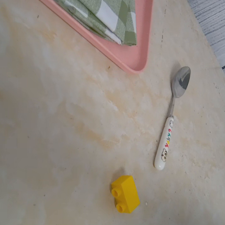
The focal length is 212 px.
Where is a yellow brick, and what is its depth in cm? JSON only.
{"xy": [125, 194], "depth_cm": 21.7}
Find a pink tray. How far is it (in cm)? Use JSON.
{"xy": [131, 57], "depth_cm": 27.2}
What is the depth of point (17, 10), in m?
0.17
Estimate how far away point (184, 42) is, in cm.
40.8
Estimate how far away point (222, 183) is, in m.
0.47
